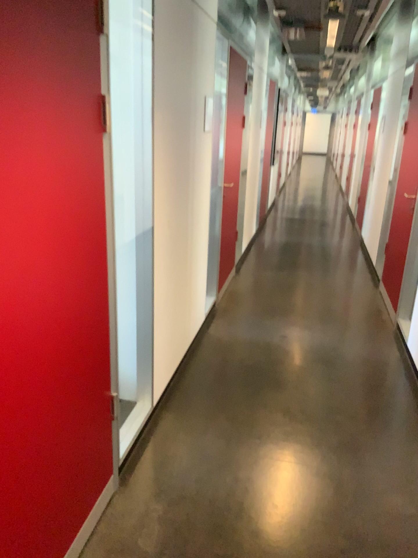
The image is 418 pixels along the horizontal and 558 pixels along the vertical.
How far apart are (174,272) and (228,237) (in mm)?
1716

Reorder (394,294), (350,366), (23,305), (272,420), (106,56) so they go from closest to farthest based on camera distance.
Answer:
1. (23,305)
2. (106,56)
3. (272,420)
4. (350,366)
5. (394,294)

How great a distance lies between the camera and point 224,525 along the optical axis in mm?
1874

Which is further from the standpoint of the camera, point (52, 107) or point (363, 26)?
point (363, 26)

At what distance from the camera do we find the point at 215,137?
362cm

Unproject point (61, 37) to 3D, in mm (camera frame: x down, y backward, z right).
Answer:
(-631, -1250, -395)

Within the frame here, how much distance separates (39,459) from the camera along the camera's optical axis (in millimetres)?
1375

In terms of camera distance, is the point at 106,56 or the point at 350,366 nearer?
the point at 106,56

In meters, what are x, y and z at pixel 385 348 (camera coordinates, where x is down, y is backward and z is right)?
(0.57, -3.52, 1.34)

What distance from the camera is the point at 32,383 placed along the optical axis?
129 cm

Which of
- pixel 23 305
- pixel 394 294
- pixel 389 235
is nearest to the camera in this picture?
pixel 23 305

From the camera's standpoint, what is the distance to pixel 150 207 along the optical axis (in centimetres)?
202

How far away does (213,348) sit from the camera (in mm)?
3371

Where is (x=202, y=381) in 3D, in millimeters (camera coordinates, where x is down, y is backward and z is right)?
(685, -2945, -36)

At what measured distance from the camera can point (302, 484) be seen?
214cm

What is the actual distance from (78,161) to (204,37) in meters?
1.59

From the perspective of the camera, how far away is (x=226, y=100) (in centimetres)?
368

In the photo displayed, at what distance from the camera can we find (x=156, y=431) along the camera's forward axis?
2.45 meters

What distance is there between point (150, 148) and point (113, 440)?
1.24m

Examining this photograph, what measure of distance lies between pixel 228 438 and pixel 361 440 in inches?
27.9

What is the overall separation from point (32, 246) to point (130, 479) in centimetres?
136

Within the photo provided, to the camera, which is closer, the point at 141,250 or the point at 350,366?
the point at 141,250

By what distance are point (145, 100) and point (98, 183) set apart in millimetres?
563
